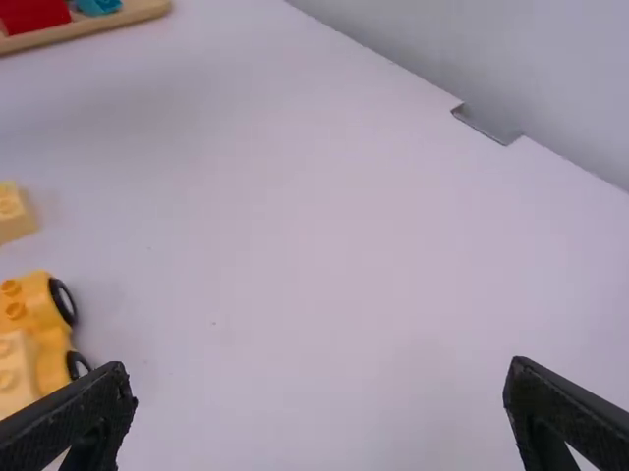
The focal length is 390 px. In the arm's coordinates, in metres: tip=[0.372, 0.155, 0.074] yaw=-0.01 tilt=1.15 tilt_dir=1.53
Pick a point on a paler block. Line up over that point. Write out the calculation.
Paler block: pixel (15, 373)
Where the gripper would land: (303, 466)
Error right in the image ≈ -0.124 m
Error up in the image ≈ 0.027 m
Image right, in the arm's axes = (cos(yaw), sin(yaw)) = (cos(-0.01), sin(-0.01)) = (1.000, -0.010)
Image up, in the arm's axes = (-sin(yaw), cos(yaw)) = (0.010, 1.000)
Move = error right × image right + error up × image up = -0.124 × (1.000, -0.010) + 0.027 × (0.010, 1.000) = (-0.124, 0.028) m
Goal = tip + move = (0.372, 0.155) + (-0.124, 0.028) = (0.248, 0.183) m
Distance to move = √((-0.124)² + 0.028²) = 0.127 m
Already lined up (within 0.02 m)? 0.127 ≥ 0.02, so no
